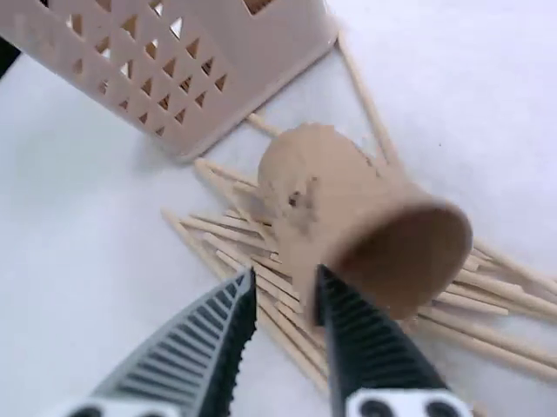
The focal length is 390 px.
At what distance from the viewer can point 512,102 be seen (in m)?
0.223

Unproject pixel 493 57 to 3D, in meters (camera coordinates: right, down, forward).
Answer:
(0.127, -0.090, 0.233)

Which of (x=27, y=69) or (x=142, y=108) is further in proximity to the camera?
(x=27, y=69)

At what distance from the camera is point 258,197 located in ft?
0.828

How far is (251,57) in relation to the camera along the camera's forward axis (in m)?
0.241

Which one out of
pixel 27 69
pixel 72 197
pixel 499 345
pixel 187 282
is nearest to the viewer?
pixel 499 345

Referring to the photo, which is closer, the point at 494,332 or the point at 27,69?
the point at 494,332

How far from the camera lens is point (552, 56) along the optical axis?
0.732ft

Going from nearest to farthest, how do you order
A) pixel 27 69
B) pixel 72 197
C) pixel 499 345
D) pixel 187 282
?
pixel 499 345 → pixel 187 282 → pixel 72 197 → pixel 27 69

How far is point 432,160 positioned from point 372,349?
0.161 meters

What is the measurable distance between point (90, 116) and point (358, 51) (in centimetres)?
21.7

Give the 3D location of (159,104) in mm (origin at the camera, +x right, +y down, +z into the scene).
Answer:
(-70, -61, 229)

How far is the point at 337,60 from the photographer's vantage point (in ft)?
0.870

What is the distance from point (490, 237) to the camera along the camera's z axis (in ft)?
0.681

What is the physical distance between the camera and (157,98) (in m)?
0.223

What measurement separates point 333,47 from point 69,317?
10.26 inches

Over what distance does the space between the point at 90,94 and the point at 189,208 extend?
3.76 inches

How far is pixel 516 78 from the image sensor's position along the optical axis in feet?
0.741

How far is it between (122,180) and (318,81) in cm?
15.9

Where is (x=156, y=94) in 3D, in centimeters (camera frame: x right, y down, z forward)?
(-6.9, -6.4, 22.0)

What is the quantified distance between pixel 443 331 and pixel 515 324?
0.034m

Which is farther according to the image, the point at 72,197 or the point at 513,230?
the point at 72,197

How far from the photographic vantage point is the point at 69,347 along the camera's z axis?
26.6cm
